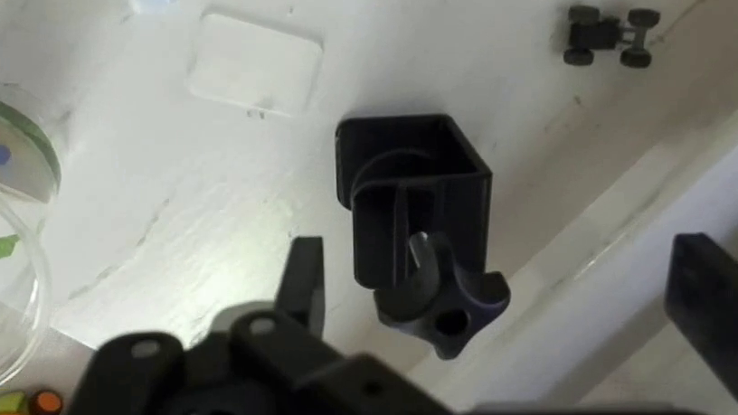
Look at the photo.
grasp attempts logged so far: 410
Depth estimate for the tiny black four-wheeled chassis @ (595, 34), please. A rough figure will do. Answer: Roughly 29 centimeters.
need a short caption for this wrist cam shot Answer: Black clamp-like part with knob on white surface
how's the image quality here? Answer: a bit soft, with glare on the white surface
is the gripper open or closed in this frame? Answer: open
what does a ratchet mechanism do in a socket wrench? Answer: lets it drive one way and freewheel back
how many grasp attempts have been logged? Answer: 410 grasp attempts have been logged so far.
